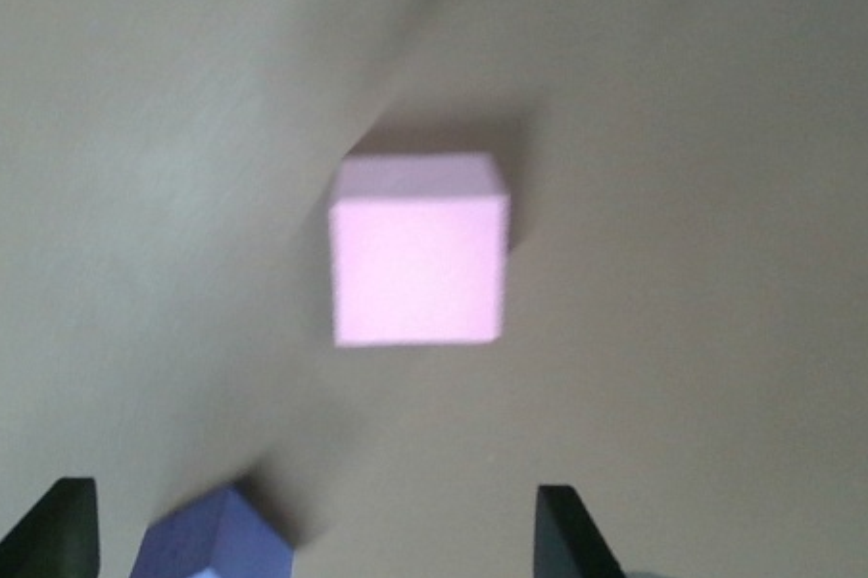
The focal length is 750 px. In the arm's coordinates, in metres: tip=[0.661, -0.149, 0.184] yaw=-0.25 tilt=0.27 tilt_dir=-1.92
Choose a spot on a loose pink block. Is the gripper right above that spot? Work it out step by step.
Loose pink block: pixel (415, 250)
Where the gripper would land: (346, 286)
Gap right in the image ≈ 0.027 m
Gap up in the image ≈ 0.014 m
Image right, in the arm's axes = (cos(yaw), sin(yaw)) = (cos(-0.25), sin(-0.25)) = (0.969, -0.247)
Image up, in the arm's axes = (-sin(yaw), cos(yaw)) = (0.247, 0.969)
Move = gap right · image right + gap up · image up = 0.027 · (0.969, -0.247) + 0.014 · (0.247, 0.969) = (0.030, 0.007) m
Target = tip + move = (0.661, -0.149) + (0.030, 0.007) = (0.691, -0.142) m
Length of the move = √(0.030² + 0.007²) = 0.031 m
Lined up (within 0.02 m)? 0.031 ≥ 0.02, so no
